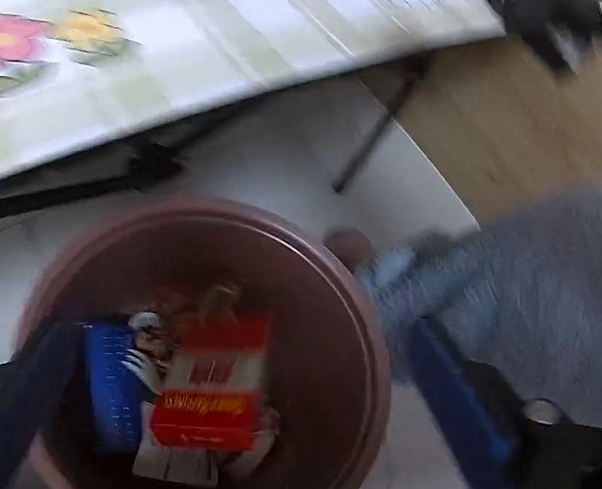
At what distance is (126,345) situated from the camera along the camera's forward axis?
1.217 ft

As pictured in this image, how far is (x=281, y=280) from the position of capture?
0.38m

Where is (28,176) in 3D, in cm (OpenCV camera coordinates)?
(-9.6, -2.3, 13.9)

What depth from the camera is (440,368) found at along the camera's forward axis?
97 mm

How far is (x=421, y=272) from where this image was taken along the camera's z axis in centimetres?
43.1

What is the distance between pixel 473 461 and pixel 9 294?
0.63m

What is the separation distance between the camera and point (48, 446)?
221 mm

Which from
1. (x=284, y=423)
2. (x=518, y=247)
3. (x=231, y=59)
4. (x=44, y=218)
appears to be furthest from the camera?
(x=44, y=218)

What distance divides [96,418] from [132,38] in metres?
0.30

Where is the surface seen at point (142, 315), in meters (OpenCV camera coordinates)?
(-0.143, 0.067, 0.395)

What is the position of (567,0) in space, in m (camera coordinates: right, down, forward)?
(0.097, -0.079, 0.121)

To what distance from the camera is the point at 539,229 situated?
1.016 ft

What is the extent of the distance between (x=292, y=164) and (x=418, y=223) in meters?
0.27

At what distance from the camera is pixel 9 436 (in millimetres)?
70

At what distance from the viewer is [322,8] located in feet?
0.79

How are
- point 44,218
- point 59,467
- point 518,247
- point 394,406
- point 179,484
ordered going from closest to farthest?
point 59,467 → point 518,247 → point 179,484 → point 44,218 → point 394,406

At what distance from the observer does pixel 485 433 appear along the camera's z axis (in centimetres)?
7.7

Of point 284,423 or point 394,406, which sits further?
point 394,406

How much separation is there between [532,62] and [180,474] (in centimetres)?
80.9

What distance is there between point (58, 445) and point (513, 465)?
0.910ft

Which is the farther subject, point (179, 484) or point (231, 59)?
point (179, 484)

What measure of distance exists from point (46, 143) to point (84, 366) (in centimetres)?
27.2

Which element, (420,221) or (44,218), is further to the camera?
(420,221)
